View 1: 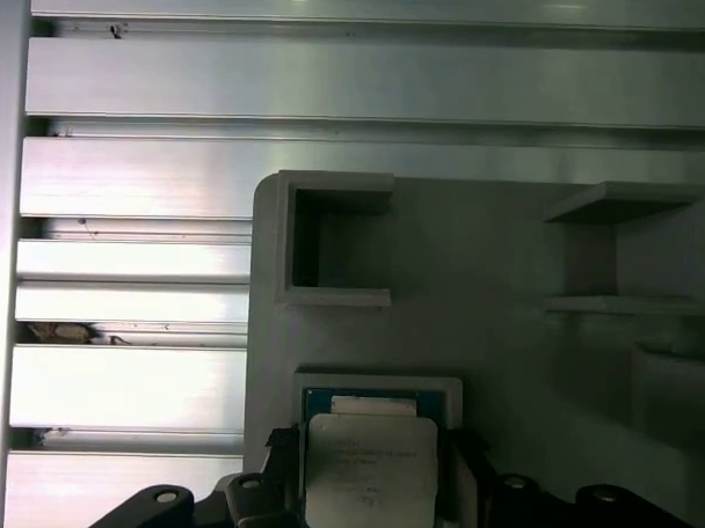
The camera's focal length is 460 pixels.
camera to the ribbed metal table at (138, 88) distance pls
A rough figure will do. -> Around 0.18 m.
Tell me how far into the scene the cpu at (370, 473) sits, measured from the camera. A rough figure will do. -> Around 0.14 m.
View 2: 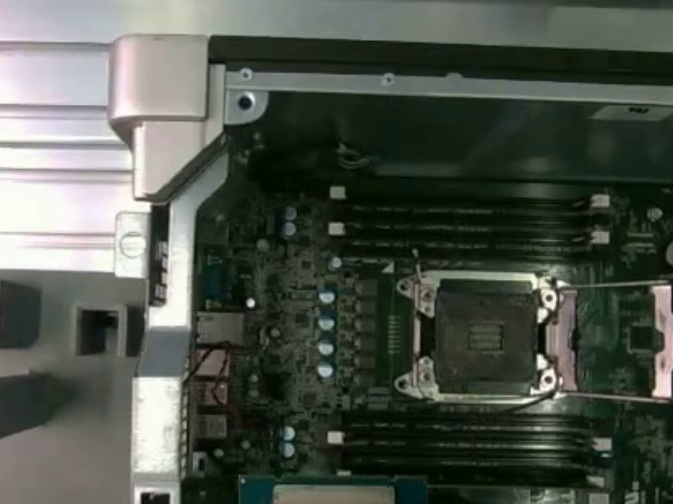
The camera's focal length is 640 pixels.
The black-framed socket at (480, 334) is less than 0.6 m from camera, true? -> Yes.
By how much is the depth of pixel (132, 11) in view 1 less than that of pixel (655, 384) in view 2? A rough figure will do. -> 0.15 m.
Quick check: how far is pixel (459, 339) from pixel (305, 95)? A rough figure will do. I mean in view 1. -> Around 0.11 m.
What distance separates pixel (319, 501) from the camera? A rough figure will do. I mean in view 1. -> Around 0.14 m.
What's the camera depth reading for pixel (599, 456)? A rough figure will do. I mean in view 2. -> Around 0.35 m.
